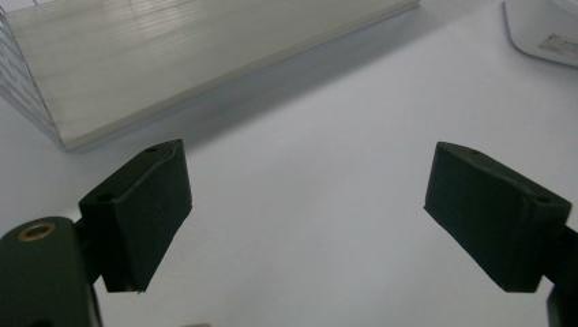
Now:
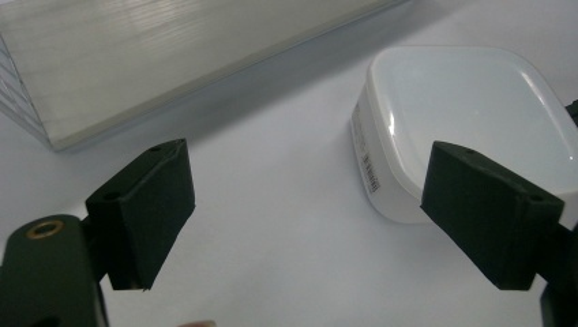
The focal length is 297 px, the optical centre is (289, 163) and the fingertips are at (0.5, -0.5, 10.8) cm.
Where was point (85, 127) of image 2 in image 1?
[95, 128]
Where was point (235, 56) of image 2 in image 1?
[239, 62]
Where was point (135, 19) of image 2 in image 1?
[144, 26]
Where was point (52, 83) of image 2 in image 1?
[64, 86]
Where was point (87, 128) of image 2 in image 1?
[98, 129]
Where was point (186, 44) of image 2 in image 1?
[192, 50]
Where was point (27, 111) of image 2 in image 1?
[41, 112]
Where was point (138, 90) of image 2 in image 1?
[146, 93]
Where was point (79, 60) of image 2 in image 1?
[90, 64]
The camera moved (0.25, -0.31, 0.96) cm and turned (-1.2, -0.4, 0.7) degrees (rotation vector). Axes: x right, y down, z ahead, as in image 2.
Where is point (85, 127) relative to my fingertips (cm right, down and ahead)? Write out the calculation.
Match in image 1: (95, 128)
Lens distortion: small
With the camera's turn undone = (95, 128) rotated by (1.2, 0.4, -0.7) degrees = (97, 124)
Parallax in x = 97 − 85 = 12 px
Pixels from centre = 97 − 289 = -192 px
Depth = (focal length × move right − pixels from centre × move ahead) ÷ parallax = (297 × 0.25 − (-192) × 0.96) ÷ 12 = (74.25 − (-184.32)) ÷ 12 = 258.57 ÷ 12 = 21.5 cm
Right of the camera ≈ -14.9 cm
Down from the camera ≈ -2.7 cm
Offset = (right, down, depth) − fingertips = (-14.9, -2.7, 21.5) − (0.5, -0.5, 10.8) = (-15.4, -2.2, 10.7) cm
Would the fingertips close on that exact spot? no
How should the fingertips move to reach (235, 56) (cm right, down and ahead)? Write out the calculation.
Match in image 1: (239, 62)
Lens distortion: small
With the camera's turn undone = (239, 62) rotated by (1.2, 0.4, -0.7) degrees = (239, 56)
Parallax in x = 239 − 235 = 4 px, too small to triangulate
Depth by eye ≈ 24.8 cm
Right of the camera = (x − centre x) × depth ÷ focal length = (235 − 289) × 24.8 ÷ 297 = -4.5 cm
Down from the camera = (y − centre y) × depth ÷ focal length = (56 − 163) × 24.8 ÷ 297 = -8.9 cm
Offset = (right, down, depth) − fingertips = (-4.5, -8.9, 24.8) − (0.5, -0.5, 10.8) = (-5.0, -8.4, 14.0) cm
Would the fingertips close on that exact spot? no
